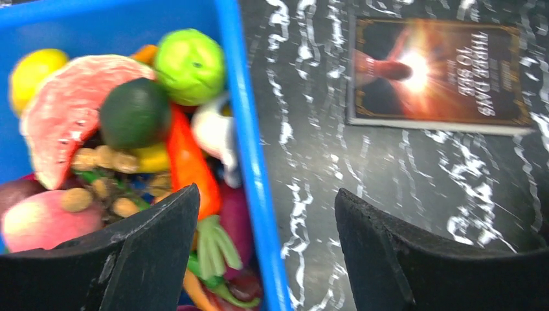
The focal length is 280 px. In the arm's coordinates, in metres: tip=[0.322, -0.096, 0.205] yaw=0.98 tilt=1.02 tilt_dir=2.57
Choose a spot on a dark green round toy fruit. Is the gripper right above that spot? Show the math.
Dark green round toy fruit: pixel (134, 111)
Going straight down, the gripper lands at: (270, 195)
Offset right in the image ≈ -0.106 m
Offset up in the image ≈ 0.064 m
Image right, in the arm's axes = (cos(yaw), sin(yaw)) = (cos(0.98), sin(0.98)) = (0.557, 0.830)
Image up, in the arm's axes = (-sin(yaw), cos(yaw)) = (-0.830, 0.557)
Move = offset right × image right + offset up × image up = -0.106 × (0.557, 0.830) + 0.064 × (-0.830, 0.557) = (-0.112, -0.052) m
Goal = tip + move = (0.322, -0.096) + (-0.112, -0.052) = (0.210, -0.148) m
Distance to move = √((-0.112)² + (-0.052)²) = 0.123 m
Lined up (within 0.02 m)? 0.123 ≥ 0.02, so no
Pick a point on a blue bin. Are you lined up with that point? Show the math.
Blue bin: pixel (98, 26)
Going straight down, the gripper lands at: (270, 195)
Offset right in the image ≈ -0.169 m
Offset up in the image ≈ 0.162 m
Image right, in the arm's axes = (cos(yaw), sin(yaw)) = (cos(0.98), sin(0.98)) = (0.557, 0.830)
Image up, in the arm's axes = (-sin(yaw), cos(yaw)) = (-0.830, 0.557)
Move = offset right × image right + offset up × image up = -0.169 × (0.557, 0.830) + 0.162 × (-0.830, 0.557) = (-0.229, -0.050) m
Goal = tip + move = (0.322, -0.096) + (-0.229, -0.050) = (0.093, -0.146) m
Distance to move = √((-0.229)² + (-0.050)²) = 0.234 m
Lined up (within 0.02 m)? 0.234 ≥ 0.02, so no
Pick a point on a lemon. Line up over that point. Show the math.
Lemon: pixel (44, 61)
Going straight down, the gripper lands at: (270, 195)
Offset right in the image ≈ -0.224 m
Offset up in the image ≈ 0.131 m
Image right, in the arm's axes = (cos(yaw), sin(yaw)) = (cos(0.98), sin(0.98)) = (0.557, 0.830)
Image up, in the arm's axes = (-sin(yaw), cos(yaw)) = (-0.830, 0.557)
Move = offset right × image right + offset up × image up = -0.224 × (0.557, 0.830) + 0.131 × (-0.830, 0.557) = (-0.233, -0.113) m
Goal = tip + move = (0.322, -0.096) + (-0.233, -0.113) = (0.089, -0.209) m
Distance to move = √((-0.233)² + (-0.113)²) = 0.259 m
Lined up already (within 0.02 m)? 0.259 ≥ 0.02, so no
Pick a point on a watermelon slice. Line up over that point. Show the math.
Watermelon slice: pixel (59, 118)
Going straight down, the gripper lands at: (270, 195)
Offset right in the image ≈ -0.198 m
Offset up in the image ≈ 0.071 m
Image right, in the arm's axes = (cos(yaw), sin(yaw)) = (cos(0.98), sin(0.98)) = (0.557, 0.830)
Image up, in the arm's axes = (-sin(yaw), cos(yaw)) = (-0.830, 0.557)
Move = offset right × image right + offset up × image up = -0.198 × (0.557, 0.830) + 0.071 × (-0.830, 0.557) = (-0.169, -0.125) m
Goal = tip + move = (0.322, -0.096) + (-0.169, -0.125) = (0.153, -0.221) m
Distance to move = √((-0.169)² + (-0.125)²) = 0.210 m
Lined up already (within 0.02 m)? 0.210 ≥ 0.02, so no
